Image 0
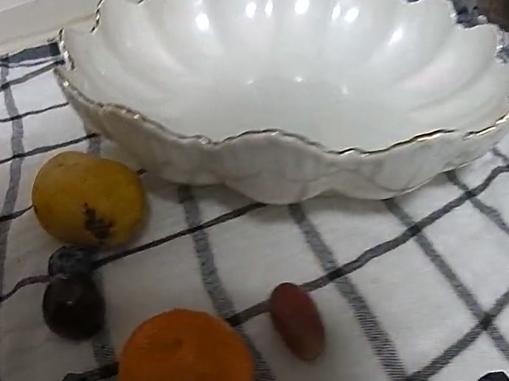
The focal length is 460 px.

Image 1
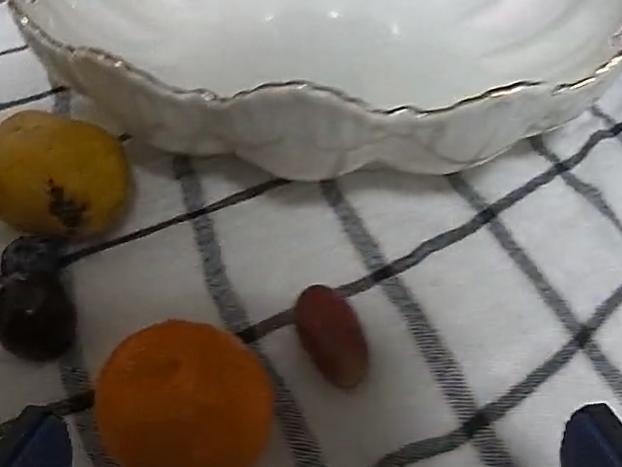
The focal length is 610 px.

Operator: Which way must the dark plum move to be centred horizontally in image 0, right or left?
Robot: right
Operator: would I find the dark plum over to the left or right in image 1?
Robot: left
